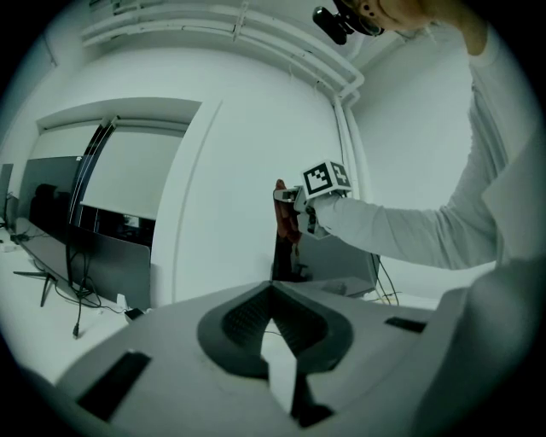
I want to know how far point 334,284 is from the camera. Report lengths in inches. Around 17.5 in.
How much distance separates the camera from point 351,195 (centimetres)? I'd say 83.0 cm.
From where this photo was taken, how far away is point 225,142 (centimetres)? The depth is 58.3 cm.
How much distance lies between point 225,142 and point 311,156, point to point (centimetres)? approx 55.6 cm
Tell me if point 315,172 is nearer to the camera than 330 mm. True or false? True.
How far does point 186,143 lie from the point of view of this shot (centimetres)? The camera is 48.0 cm from point 186,143.
